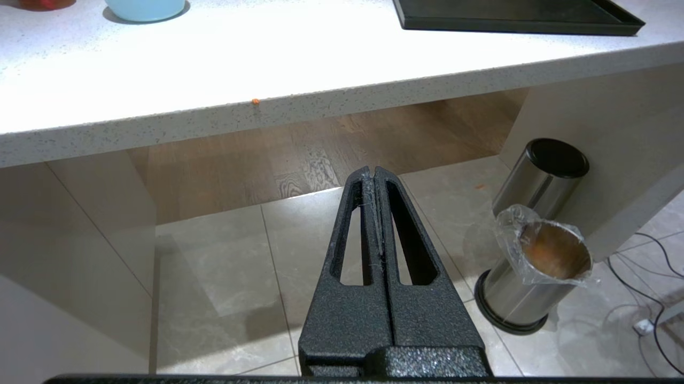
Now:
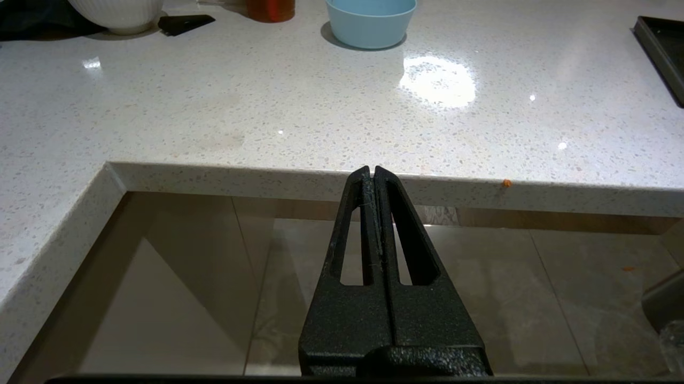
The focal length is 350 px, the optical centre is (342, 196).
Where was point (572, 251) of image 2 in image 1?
[436, 183]
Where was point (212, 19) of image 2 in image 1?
out of view
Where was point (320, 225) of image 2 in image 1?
[210, 219]
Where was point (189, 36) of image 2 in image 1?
out of view
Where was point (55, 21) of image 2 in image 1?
out of view
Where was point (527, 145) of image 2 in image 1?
[278, 73]
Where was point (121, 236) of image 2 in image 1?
out of view
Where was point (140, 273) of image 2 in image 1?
out of view
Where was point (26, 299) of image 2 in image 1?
out of view
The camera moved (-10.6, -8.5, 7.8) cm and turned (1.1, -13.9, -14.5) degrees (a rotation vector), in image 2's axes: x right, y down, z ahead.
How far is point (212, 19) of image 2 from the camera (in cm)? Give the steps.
Same point in image 1: out of view, so can't triangulate
Estimated depth ~ 47.6 cm
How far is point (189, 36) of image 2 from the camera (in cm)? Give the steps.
Same point in image 1: out of view, so can't triangulate
Estimated depth ~ 43.9 cm
